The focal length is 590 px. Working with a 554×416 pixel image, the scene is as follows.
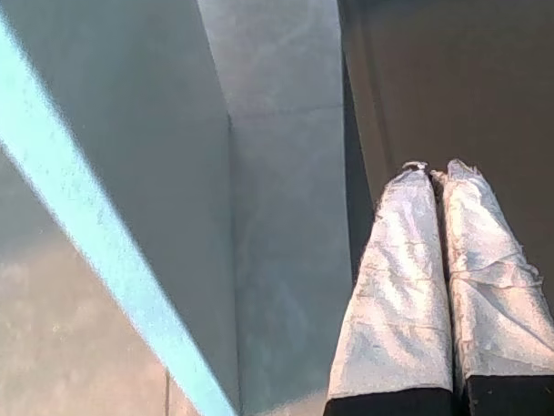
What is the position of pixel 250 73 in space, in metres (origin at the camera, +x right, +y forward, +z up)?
(-0.050, 1.289, 0.287)

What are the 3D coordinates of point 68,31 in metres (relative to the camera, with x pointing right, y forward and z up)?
(-0.137, 0.428, 0.119)

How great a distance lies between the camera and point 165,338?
0.632 m

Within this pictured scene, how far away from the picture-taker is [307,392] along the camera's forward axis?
0.857 m

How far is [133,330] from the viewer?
0.962 m

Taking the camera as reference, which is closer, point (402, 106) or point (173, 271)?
point (402, 106)

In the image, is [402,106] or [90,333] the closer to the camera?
[402,106]

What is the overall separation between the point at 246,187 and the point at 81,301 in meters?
0.331

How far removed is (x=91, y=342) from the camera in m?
0.959

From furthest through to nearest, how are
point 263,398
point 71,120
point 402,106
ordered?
point 263,398 → point 71,120 → point 402,106

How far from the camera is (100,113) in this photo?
47.1 centimetres

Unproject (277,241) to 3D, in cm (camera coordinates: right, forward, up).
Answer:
(0.4, 102.2, -5.7)

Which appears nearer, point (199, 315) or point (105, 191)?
point (105, 191)

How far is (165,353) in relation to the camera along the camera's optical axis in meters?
0.660

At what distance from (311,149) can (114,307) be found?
0.445 m

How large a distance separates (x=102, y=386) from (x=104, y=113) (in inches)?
22.01

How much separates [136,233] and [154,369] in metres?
0.461

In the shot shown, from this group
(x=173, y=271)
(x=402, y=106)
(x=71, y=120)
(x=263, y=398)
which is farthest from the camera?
(x=263, y=398)

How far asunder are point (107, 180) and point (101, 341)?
56.0cm

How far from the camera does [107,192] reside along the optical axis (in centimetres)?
46.1

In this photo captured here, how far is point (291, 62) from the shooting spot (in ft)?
4.263

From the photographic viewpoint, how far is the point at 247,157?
3.756 ft

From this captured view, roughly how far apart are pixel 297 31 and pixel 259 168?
0.410 meters
